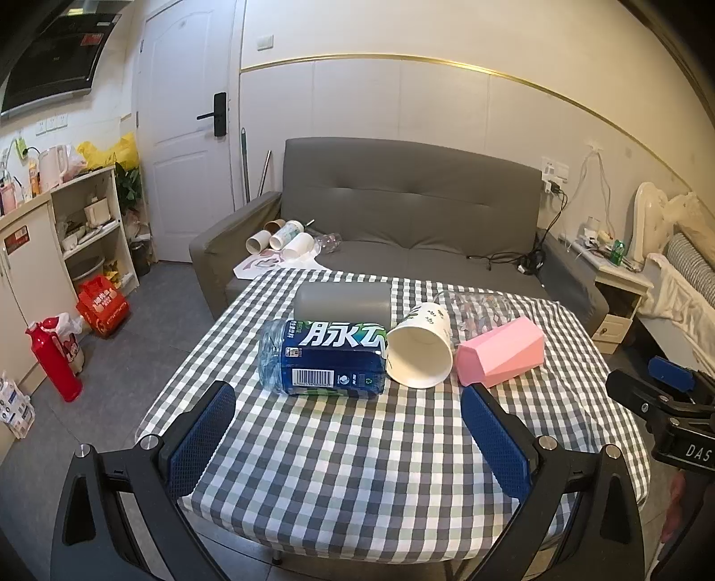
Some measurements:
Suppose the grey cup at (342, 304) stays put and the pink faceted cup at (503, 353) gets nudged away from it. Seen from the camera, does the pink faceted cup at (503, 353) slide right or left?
Right.

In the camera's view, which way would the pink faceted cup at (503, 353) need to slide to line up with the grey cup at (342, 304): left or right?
Left.

